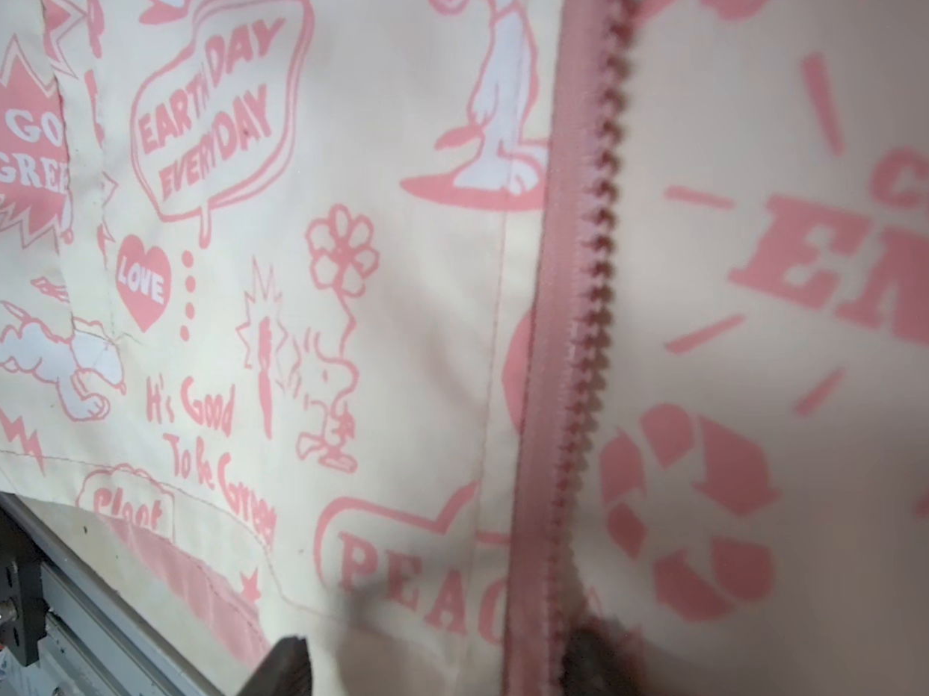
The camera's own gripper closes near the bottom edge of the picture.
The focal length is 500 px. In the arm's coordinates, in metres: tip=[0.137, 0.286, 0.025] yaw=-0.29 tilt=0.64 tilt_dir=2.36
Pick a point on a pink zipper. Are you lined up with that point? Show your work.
Pink zipper: pixel (553, 332)
Going straight down, the gripper lands at: (466, 641)
Gap right in the image ≈ 0.018 m
Gap up in the image ≈ 0.062 m
Image right, in the arm's axes = (cos(yaw), sin(yaw)) = (cos(-0.29), sin(-0.29)) = (0.958, -0.286)
Image up, in the arm's axes = (-sin(yaw), cos(yaw)) = (0.286, 0.958)
Move = gap right × image right + gap up × image up = 0.018 × (0.958, -0.286) + 0.062 × (0.286, 0.958) = (0.035, 0.054) m
New position = tip + move = (0.137, 0.286) + (0.035, 0.054) = (0.172, 0.340) m
Length of the move = √(0.035² + 0.054²) = 0.064 m
Lined up (within 0.02 m)? 0.064 ≥ 0.02, so no
